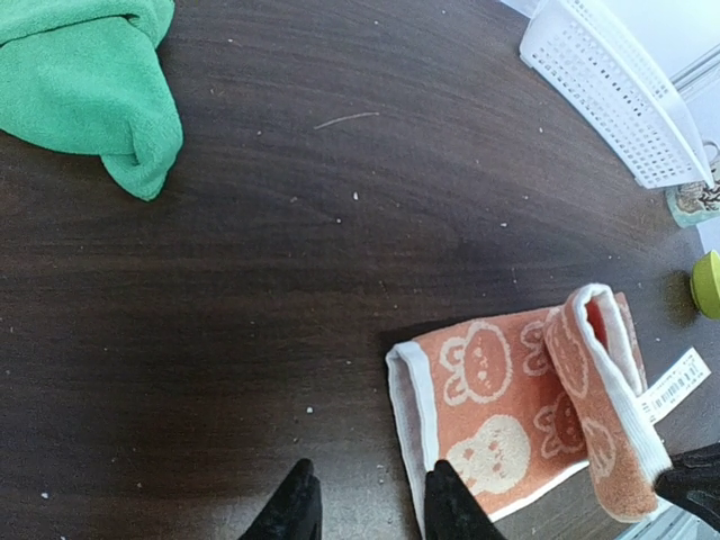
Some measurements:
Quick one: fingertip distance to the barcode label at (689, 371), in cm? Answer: 14 cm
